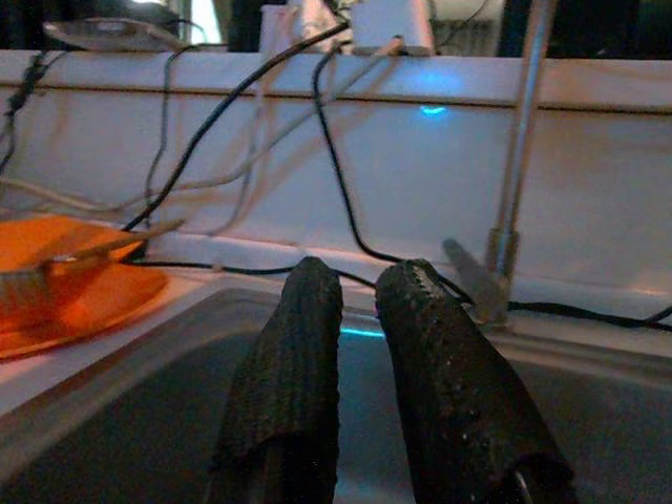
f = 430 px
Question: what is distance between the spot at 130,425 and the spot at 233,272
[inches]
Answer: 9.1 inches.

Question: Compute the norm of the vector from the spot at 278,212 to the spot at 406,321. [inches]
Answer: 15.8 inches.

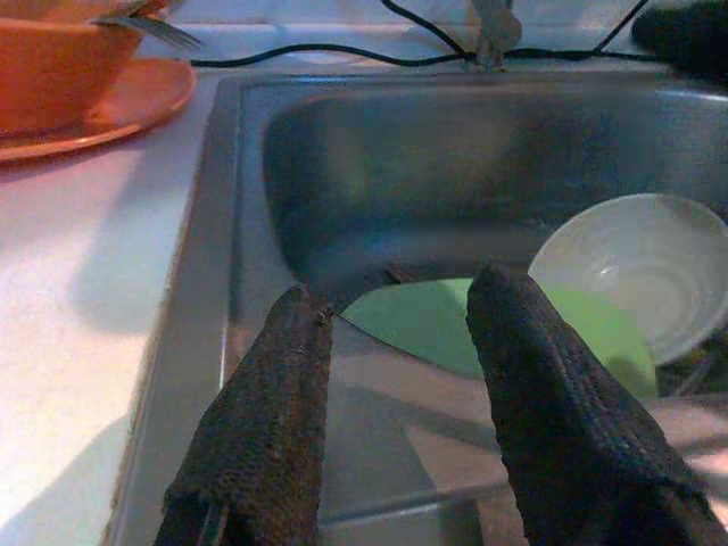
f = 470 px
Question: what is distance between the spot at 420,57 and the white bowl at 631,269
[inches]
Answer: 11.5 inches.

Question: Compute the norm of the vector from the spot at 135,430 to the spot at 212,370. [inches]
Answer: 1.0 inches.

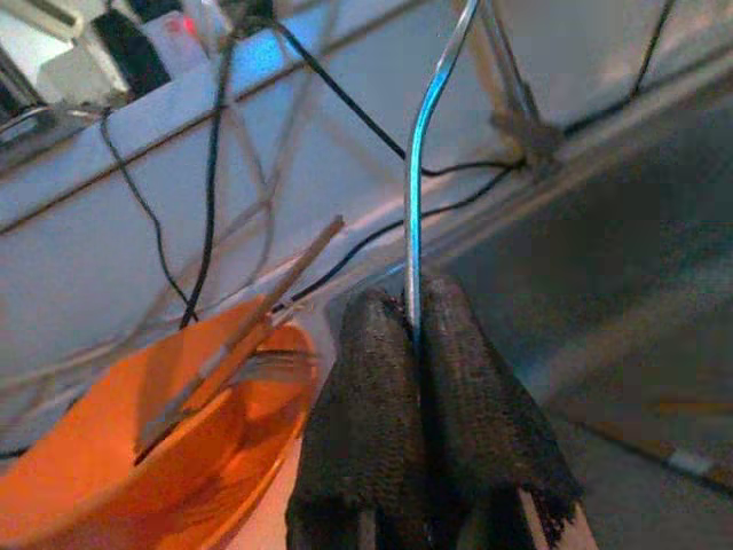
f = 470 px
Question: what is distance between the slim metal utensil at 415,183 and the spot at 380,180
[inches]
Answer: 15.6 inches.

Question: Compute the norm of the vector from the spot at 75,124 to the spot at 569,408. [inches]
Answer: 19.7 inches.

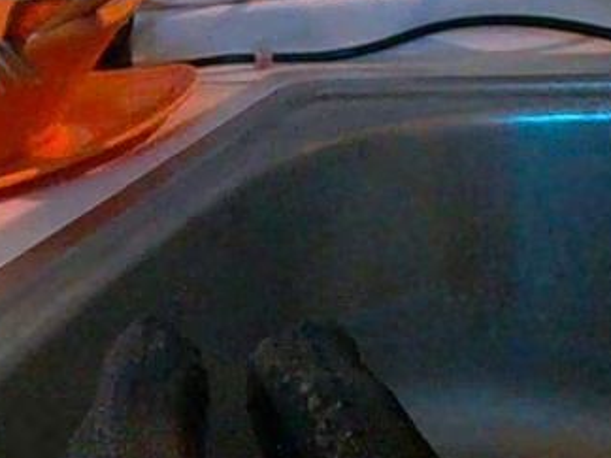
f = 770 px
Question: what is distance between the spot at 372,321 and the spot at 72,230
[inches]
Answer: 6.2 inches.

Question: Compute the norm of the vector from the spot at 363,268 to the spot at 381,281. [inches]
Answer: 0.5 inches.

